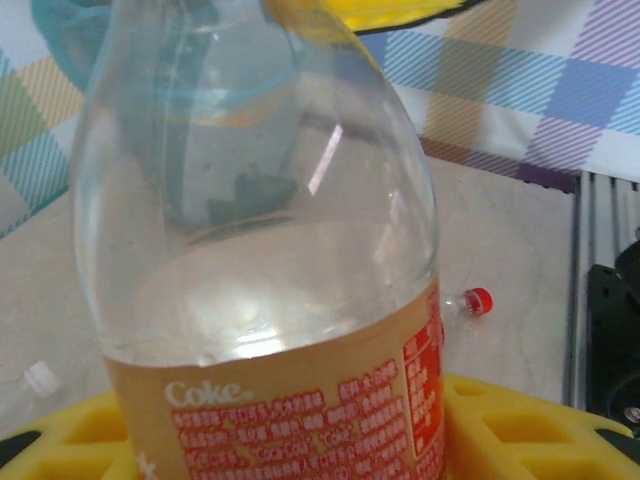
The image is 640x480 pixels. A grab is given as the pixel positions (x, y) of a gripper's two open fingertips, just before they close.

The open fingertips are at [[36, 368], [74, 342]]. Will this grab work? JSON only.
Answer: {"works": false, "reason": "misses"}

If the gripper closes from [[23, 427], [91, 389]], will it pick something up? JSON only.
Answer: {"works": false, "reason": "misses"}

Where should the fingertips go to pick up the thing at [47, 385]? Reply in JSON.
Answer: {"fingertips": [[15, 406], [80, 366]]}

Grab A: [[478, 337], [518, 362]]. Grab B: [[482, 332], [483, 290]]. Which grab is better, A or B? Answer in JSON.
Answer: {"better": "B", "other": "misses"}

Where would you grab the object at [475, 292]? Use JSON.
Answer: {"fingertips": [[462, 284], [495, 331]]}

